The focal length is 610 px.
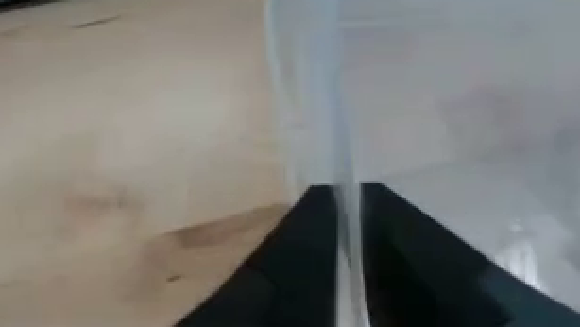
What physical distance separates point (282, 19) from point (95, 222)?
103 mm

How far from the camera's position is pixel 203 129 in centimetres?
23.4

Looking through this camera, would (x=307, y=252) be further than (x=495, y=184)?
No

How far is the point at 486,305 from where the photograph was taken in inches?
2.58

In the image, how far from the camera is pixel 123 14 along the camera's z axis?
230 millimetres

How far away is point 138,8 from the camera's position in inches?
9.09

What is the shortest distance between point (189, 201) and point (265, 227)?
3.0cm

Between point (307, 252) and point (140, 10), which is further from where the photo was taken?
point (140, 10)

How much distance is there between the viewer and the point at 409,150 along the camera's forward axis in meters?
0.22

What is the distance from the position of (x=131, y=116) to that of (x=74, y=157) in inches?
1.01

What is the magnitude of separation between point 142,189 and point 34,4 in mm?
81

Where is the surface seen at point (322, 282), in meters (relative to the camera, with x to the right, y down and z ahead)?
(0.004, 0.013, 0.071)

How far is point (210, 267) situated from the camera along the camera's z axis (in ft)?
0.77

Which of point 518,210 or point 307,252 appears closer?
point 307,252

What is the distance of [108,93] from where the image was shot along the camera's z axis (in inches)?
9.04

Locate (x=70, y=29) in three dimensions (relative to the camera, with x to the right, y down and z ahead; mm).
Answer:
(-83, -51, 228)

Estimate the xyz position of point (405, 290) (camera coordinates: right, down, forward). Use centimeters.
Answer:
(1.4, 1.6, 7.8)

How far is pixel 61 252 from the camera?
22.8 cm

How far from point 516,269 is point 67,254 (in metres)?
0.17

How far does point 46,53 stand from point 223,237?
9.6 centimetres

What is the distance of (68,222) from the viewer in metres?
0.23
